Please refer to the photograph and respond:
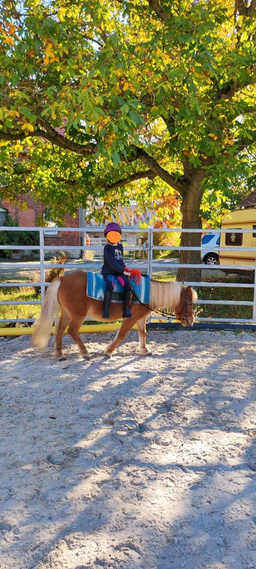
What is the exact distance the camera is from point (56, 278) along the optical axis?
566 centimetres

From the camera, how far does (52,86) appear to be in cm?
643

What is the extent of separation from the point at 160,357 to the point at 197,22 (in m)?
4.96

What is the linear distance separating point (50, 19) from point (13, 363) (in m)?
4.71

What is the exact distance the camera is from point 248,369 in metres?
5.30

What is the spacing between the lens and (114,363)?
548cm

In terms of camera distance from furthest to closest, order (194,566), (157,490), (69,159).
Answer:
1. (69,159)
2. (157,490)
3. (194,566)

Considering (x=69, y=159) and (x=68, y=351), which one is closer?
(x=68, y=351)

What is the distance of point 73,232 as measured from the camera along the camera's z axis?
2372cm

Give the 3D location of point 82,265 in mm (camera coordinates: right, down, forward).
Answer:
(-753, -316, 6906)

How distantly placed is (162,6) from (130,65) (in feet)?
9.38

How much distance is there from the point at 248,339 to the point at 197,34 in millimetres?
4687

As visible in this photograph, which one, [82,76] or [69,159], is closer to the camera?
[82,76]

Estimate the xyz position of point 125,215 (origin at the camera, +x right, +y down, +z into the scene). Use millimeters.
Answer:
(-135, -4481, 27344)

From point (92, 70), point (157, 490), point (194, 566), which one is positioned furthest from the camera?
point (92, 70)

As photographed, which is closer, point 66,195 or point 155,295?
point 155,295

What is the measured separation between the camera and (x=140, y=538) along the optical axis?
7.35 feet

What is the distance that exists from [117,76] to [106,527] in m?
5.36

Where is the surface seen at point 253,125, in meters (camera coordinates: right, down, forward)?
(2.23, -2.82, 7.47)

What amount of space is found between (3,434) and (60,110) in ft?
13.3

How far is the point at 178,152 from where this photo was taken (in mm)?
8078

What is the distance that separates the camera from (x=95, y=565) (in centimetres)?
206

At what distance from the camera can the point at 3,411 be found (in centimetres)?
393
